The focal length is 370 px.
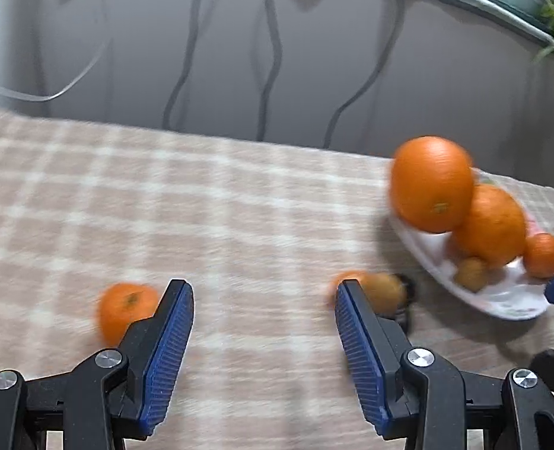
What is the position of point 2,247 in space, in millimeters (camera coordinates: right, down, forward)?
(-176, 19, 186)

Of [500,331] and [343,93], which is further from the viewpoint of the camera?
[343,93]

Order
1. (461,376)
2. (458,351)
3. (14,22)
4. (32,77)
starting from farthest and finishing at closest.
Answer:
(32,77)
(14,22)
(458,351)
(461,376)

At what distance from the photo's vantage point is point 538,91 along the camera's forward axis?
1.674 ft

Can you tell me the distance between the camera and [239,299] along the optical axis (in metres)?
0.213

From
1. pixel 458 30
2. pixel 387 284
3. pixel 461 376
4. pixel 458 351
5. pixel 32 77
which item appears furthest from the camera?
pixel 458 30

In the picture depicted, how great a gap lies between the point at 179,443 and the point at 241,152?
0.235 metres

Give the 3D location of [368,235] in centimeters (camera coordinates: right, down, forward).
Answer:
(7.1, 0.9, 27.7)

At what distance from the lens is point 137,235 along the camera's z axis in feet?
0.738

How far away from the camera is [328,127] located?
540 mm

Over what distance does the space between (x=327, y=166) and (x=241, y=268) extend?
0.476ft

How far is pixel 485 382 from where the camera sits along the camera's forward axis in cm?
7.1

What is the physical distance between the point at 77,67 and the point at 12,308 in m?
0.384

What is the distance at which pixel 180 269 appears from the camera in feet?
0.711

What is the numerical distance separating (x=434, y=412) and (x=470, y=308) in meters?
0.219

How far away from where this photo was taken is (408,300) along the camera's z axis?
22.0 cm

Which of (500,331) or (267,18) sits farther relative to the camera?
(267,18)

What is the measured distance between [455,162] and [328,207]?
0.109 m

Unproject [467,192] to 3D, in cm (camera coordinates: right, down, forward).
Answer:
(12.4, -1.9, 21.3)

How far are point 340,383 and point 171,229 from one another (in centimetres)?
14.4

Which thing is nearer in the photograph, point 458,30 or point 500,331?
point 500,331

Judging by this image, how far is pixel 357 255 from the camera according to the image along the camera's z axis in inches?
10.25

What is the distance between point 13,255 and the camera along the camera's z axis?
186mm
